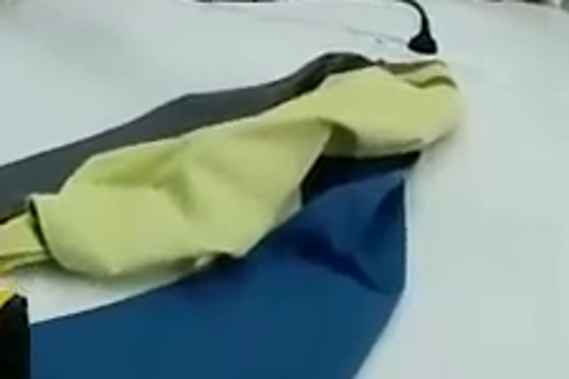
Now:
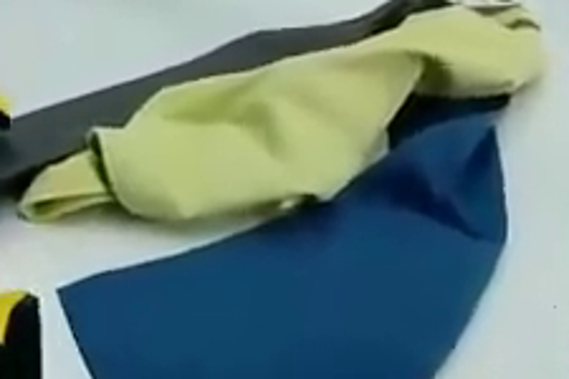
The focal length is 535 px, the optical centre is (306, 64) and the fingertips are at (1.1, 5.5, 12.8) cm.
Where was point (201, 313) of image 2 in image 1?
[126, 356]
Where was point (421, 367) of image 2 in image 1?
out of view
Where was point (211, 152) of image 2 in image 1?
[135, 215]
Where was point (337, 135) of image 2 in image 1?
[247, 198]
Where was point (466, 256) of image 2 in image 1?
[365, 306]
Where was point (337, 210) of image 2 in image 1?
[249, 265]
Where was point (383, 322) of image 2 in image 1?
[288, 365]
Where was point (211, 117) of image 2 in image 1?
[136, 182]
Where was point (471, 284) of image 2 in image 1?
[368, 332]
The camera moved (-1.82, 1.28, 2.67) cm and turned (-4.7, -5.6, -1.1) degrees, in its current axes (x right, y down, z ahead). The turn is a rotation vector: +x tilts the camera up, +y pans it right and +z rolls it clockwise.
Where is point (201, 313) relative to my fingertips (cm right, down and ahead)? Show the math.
Match in image 1: (126, 356)
Lens distortion: too large to triangulate
Depth ≈ 17.2 cm
Right of the camera ≈ -3.7 cm
Down from the camera ≈ 8.8 cm
From the fingertips = (right, down, depth) - fingertips = (-3.7, 8.8, 17.2) - (1.1, 5.5, 12.8) = (-4.8, 3.3, 4.4) cm
Would the fingertips close on that exact spot? no
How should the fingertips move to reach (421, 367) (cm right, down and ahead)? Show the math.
Match in image 1: out of view, so can't triangulate
Depth ≈ 15.3 cm
Right of the camera ≈ 3.8 cm
Down from the camera ≈ 10.0 cm
From the fingertips = (right, down, depth) - fingertips = (3.8, 10.0, 15.3) - (1.1, 5.5, 12.8) = (2.7, 4.5, 2.5) cm
Would the fingertips close on that exact spot? no
